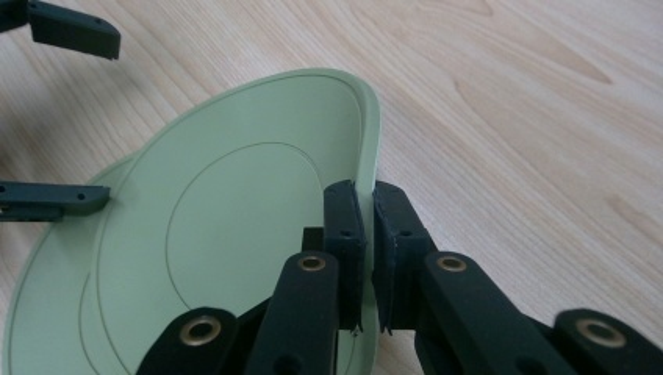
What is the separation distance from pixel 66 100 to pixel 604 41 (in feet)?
1.064

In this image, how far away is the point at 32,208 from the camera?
0.148m

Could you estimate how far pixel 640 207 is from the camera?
0.150m

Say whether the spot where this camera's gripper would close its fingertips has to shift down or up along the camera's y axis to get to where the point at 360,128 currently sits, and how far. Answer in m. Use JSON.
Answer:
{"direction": "up", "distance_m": 0.033}

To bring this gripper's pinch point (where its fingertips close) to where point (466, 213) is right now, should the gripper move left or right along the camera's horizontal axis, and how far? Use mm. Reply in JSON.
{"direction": "right", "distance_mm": 55}

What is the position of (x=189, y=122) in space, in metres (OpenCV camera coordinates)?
(-0.076, -0.035, 0.182)

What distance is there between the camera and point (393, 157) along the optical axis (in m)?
0.174

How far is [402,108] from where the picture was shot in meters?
0.183

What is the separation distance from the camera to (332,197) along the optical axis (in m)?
0.098

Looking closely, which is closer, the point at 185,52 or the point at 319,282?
the point at 319,282

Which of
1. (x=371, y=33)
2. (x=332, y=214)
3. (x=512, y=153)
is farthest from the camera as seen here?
(x=371, y=33)

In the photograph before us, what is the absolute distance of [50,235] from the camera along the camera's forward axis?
0.177m

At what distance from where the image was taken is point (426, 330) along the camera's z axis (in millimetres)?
72

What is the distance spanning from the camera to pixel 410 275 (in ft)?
0.251

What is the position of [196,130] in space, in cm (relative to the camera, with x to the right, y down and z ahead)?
(-7.1, -3.0, 17.9)

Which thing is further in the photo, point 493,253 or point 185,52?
point 185,52

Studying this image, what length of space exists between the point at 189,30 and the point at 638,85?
261mm

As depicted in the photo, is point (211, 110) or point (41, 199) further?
point (211, 110)

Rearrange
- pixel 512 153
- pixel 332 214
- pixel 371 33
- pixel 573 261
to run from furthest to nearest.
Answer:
pixel 371 33 > pixel 512 153 > pixel 573 261 > pixel 332 214

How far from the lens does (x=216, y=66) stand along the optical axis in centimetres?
21.3

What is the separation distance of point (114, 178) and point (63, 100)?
86mm

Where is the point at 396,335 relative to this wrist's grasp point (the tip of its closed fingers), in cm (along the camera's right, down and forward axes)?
(1.9, 5.7, 3.4)

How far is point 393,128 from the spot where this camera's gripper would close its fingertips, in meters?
0.081

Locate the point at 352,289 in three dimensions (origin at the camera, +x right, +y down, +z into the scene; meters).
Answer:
(0.005, 0.024, 0.078)

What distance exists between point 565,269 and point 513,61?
0.111 m

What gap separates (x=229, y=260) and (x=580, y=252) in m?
0.152

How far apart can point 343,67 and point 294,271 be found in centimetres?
15.6
